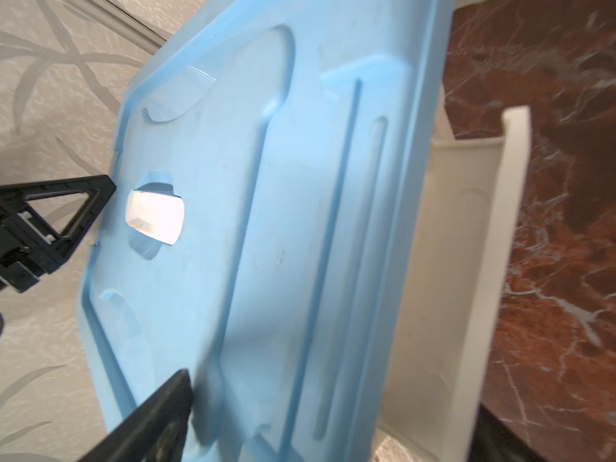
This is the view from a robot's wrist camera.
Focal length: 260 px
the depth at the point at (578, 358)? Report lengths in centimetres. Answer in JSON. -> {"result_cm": 15.5}
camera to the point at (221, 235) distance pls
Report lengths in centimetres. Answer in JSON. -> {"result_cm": 10.3}
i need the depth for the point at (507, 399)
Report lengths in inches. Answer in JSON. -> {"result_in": 6.8}
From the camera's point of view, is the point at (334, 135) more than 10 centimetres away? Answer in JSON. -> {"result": false}
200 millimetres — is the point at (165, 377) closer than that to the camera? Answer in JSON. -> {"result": true}
